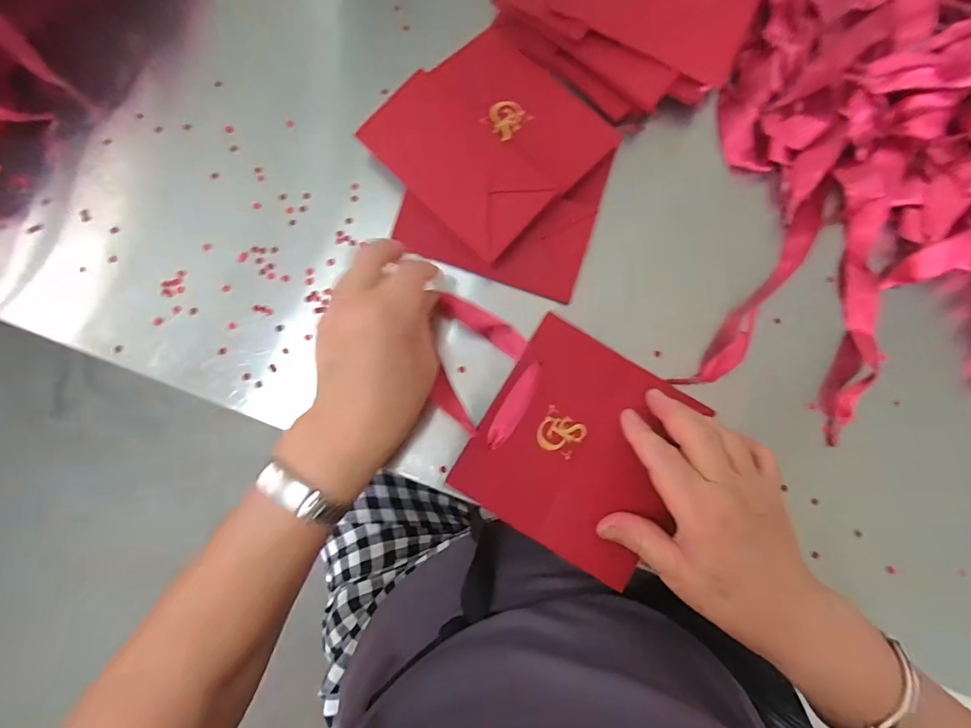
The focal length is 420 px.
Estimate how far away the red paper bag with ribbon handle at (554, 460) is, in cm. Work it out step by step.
Endpoints: (434, 382), (671, 523)
Real size ~ 19.1 cm
Size in the image = sqrt((671 - 434)**2 + (523 - 382)**2) = 276 px
Distance = focal length * real size / size in the image = 420 * 19.1 / 276 = 29.1 cm
